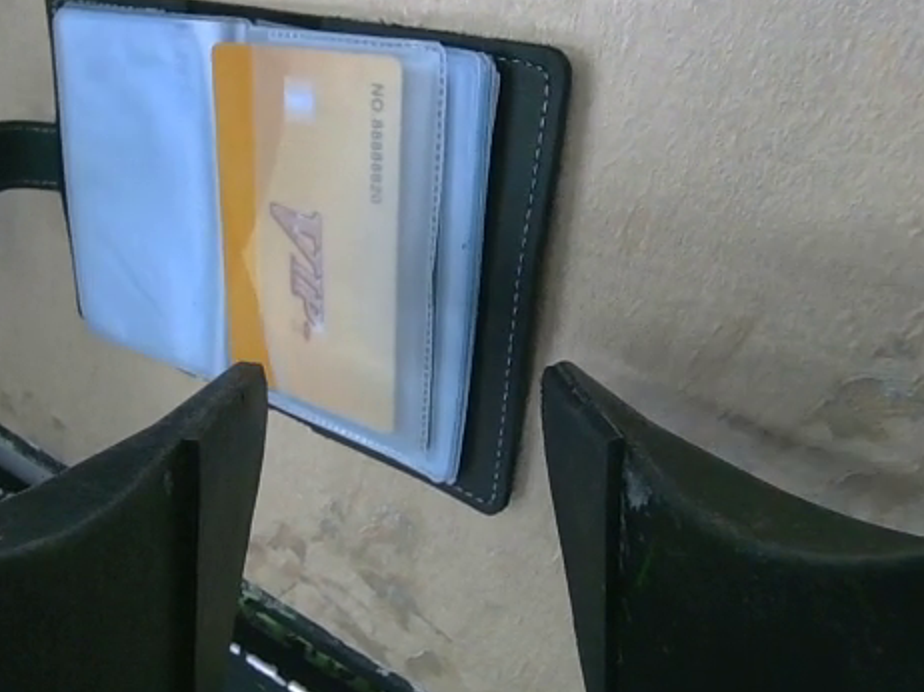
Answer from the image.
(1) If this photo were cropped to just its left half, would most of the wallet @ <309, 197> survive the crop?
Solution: yes
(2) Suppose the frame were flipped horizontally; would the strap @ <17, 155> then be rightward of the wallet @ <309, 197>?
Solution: yes
